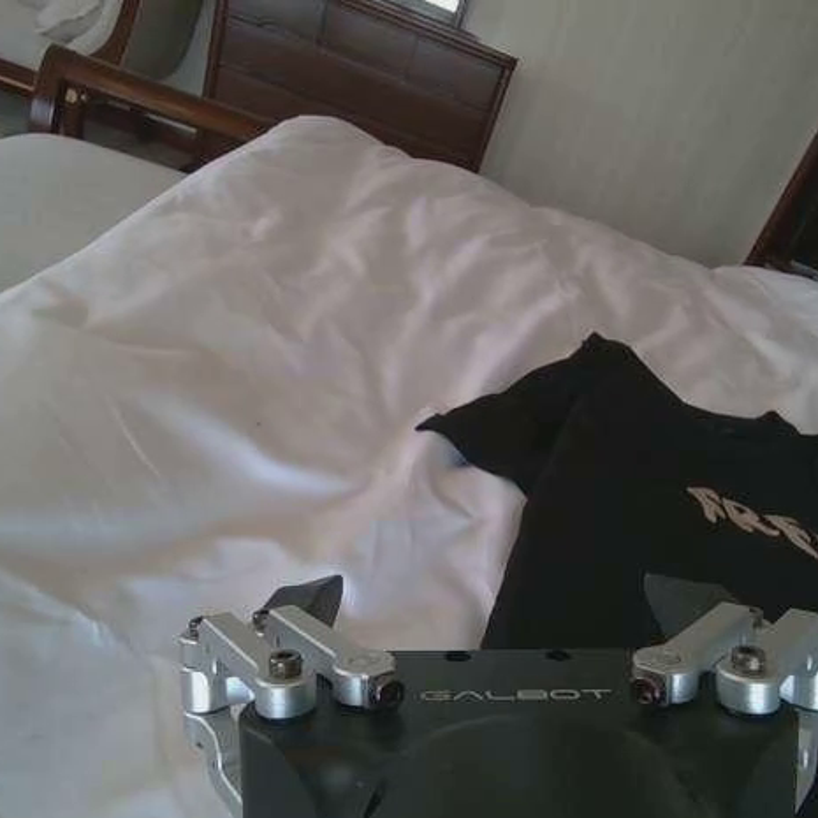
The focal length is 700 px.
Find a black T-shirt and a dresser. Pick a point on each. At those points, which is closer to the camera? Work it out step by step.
Black T-shirt: pixel (639, 482), depth ≈ 52.4 cm
Dresser: pixel (386, 69), depth ≈ 267.5 cm
Comparison: 52.4 < 267.5
Closer: black T-shirt
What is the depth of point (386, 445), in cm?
47.6
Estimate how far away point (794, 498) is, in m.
0.626
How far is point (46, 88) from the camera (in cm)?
136.6
